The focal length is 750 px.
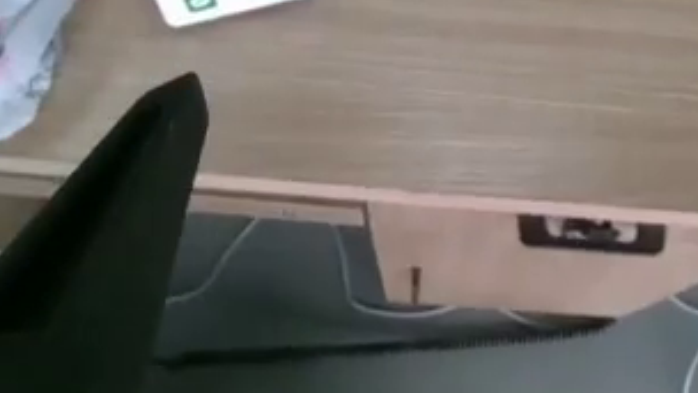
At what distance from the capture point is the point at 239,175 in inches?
17.76

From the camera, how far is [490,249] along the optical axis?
0.645m

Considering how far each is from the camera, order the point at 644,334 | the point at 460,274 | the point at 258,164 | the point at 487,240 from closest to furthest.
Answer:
the point at 258,164 → the point at 487,240 → the point at 460,274 → the point at 644,334

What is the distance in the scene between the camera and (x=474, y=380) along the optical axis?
1111mm

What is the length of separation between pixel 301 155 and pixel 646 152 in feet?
0.685

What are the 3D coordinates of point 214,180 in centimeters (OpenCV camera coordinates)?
(-7.9, -1.1, 45.9)

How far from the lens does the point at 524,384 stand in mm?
1105

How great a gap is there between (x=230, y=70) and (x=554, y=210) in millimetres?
217

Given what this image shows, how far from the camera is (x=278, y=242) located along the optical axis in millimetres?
1176

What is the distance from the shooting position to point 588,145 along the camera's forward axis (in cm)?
44.3

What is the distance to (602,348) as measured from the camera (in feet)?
3.643

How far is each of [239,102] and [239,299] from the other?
72.8 centimetres

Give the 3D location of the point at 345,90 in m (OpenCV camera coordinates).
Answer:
(-0.001, -0.066, 0.463)

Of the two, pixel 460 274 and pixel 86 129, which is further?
pixel 460 274

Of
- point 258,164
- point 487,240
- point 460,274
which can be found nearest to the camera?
point 258,164

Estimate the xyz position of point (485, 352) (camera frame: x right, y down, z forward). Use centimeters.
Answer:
(20.5, 23.1, 112.1)

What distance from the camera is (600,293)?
0.790 metres

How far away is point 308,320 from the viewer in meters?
1.141

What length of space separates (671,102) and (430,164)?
0.158 metres

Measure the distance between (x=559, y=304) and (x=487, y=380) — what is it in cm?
24.6

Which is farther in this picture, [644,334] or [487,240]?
[644,334]

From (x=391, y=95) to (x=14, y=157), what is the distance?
0.738 feet

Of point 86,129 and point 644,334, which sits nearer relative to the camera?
point 86,129
